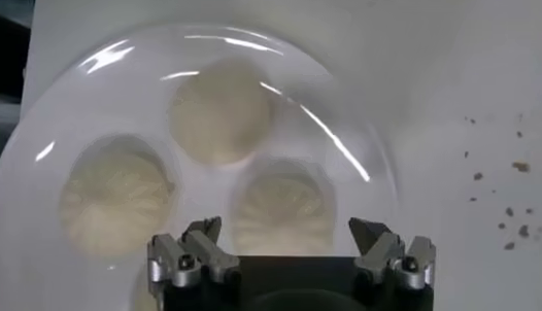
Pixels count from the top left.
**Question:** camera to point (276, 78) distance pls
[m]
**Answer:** roughly 0.285 m

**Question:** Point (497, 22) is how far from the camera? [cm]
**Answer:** roughly 31.7 cm

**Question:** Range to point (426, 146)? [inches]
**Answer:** roughly 11.9 in

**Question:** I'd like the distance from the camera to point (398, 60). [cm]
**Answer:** roughly 30.9 cm

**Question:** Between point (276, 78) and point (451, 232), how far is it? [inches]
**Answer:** roughly 8.0 in

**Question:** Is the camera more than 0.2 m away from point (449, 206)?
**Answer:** yes

